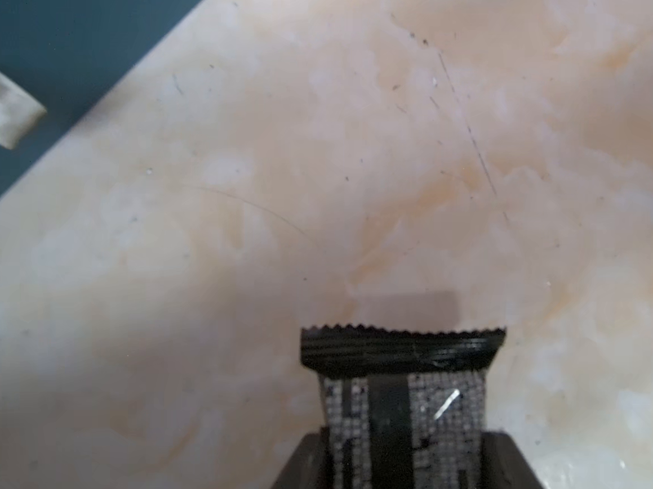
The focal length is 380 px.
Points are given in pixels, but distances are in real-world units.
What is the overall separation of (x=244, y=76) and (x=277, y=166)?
0.04m

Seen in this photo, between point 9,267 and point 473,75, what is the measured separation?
17.0 centimetres

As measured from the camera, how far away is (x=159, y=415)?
128mm

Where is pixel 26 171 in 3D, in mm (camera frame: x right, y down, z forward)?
(-97, -23, 150)

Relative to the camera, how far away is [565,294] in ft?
0.38

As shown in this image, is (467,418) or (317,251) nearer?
(467,418)

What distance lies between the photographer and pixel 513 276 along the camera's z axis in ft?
0.40

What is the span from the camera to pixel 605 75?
132 millimetres

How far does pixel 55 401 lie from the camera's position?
0.13 metres

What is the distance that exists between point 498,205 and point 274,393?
3.74 inches

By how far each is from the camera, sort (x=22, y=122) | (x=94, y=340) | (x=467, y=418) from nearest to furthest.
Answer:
1. (x=467, y=418)
2. (x=22, y=122)
3. (x=94, y=340)

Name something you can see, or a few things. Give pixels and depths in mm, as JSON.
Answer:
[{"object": "held packet", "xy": [402, 367], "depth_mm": 94}]

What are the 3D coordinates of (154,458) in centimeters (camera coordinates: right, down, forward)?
(-4.9, 5.9, 12.5)

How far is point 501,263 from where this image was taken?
12.2 centimetres

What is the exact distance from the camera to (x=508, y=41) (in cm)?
14.0

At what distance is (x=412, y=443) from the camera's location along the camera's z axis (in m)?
0.09

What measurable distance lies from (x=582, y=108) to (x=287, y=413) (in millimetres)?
148

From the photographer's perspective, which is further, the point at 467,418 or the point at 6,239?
the point at 6,239
